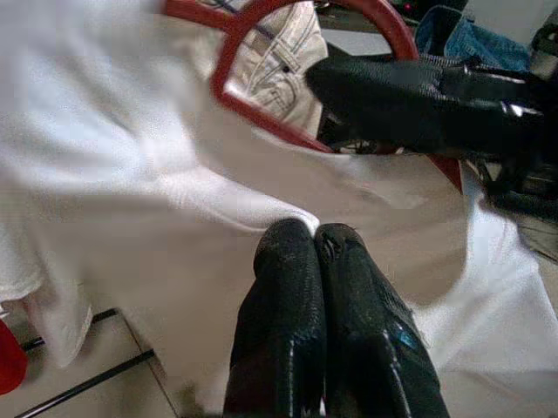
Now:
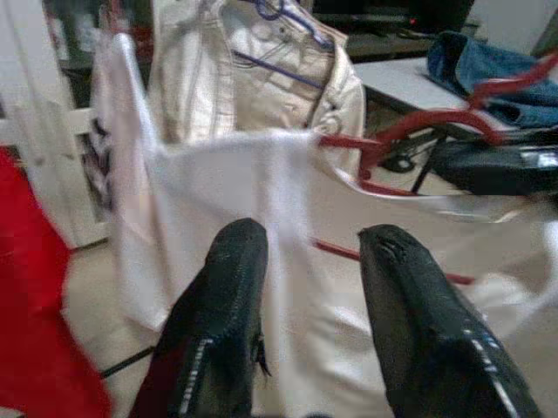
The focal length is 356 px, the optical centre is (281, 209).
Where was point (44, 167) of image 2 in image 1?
out of view
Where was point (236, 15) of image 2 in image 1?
out of view
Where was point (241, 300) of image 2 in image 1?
on the gripper
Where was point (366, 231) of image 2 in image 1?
on the gripper
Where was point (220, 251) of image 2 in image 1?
on the gripper
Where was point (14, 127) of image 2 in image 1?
out of view
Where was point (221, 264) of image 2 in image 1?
on the gripper
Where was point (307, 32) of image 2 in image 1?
out of view
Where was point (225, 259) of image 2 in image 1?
on the gripper
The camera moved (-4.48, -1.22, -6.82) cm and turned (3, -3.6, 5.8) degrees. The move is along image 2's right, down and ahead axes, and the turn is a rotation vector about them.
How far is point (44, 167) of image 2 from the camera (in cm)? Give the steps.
Same point in image 1: out of view, so can't triangulate
Depth by eye: about 89.6 cm
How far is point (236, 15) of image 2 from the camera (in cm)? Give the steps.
Same point in image 1: out of view, so can't triangulate
Depth by eye: about 51.4 cm
